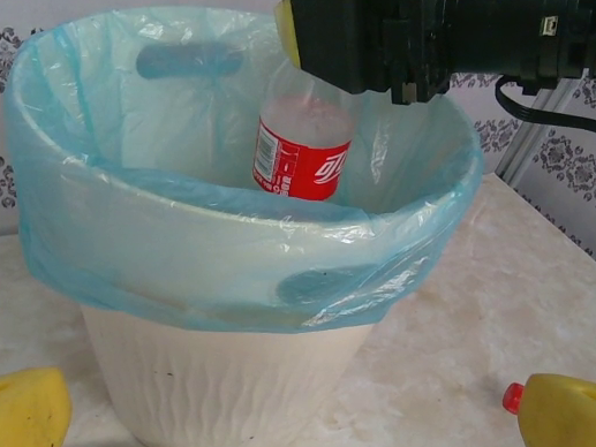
> Now determine: the surface at (x=579, y=335) or the surface at (x=296, y=39), which is farther from the camera?
The surface at (x=579, y=335)
> The surface at (x=496, y=257) and the surface at (x=159, y=381): which is further from the camera?
The surface at (x=496, y=257)
> From the camera's point of view, which is nearer: the surface at (x=492, y=199) or the surface at (x=375, y=266)?
The surface at (x=375, y=266)
> Give the depth of the surface at (x=372, y=406) relative to the camera.
Roughly 45.5 cm
> So how far is the surface at (x=496, y=257) from the surface at (x=492, y=199)?
Roughly 16.2 cm
